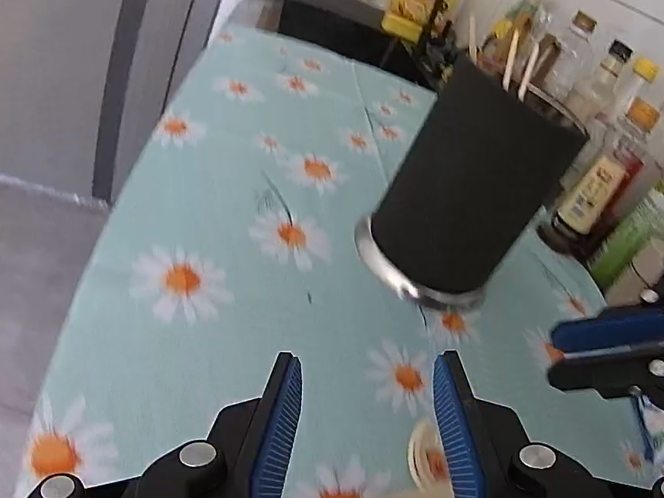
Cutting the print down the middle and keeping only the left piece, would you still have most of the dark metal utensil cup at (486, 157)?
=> No.
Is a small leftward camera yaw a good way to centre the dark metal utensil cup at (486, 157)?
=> No.
